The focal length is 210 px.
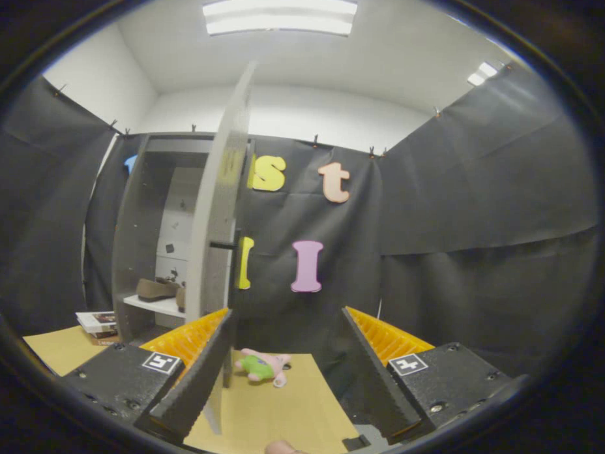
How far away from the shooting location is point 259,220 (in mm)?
1118

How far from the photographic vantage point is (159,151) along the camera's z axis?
0.555 meters

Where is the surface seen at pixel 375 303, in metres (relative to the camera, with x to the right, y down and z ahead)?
(0.428, 0.496, 1.103)

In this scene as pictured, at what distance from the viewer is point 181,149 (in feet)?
1.876

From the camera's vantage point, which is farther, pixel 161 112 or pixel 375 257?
pixel 161 112

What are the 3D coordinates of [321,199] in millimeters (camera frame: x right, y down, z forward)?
(106, -180, 1200)

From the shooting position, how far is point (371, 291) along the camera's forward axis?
3.645ft

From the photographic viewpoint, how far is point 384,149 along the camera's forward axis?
1319mm

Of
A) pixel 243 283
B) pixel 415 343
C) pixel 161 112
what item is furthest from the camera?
pixel 161 112

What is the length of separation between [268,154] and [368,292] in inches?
42.28

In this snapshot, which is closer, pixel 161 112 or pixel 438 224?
pixel 438 224

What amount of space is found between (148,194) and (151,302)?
446mm

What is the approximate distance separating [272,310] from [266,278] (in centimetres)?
20.1

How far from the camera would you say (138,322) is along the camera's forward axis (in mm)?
550

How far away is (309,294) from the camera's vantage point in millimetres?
1098

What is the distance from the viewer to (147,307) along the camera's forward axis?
0.496 m

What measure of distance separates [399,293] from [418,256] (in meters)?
0.243
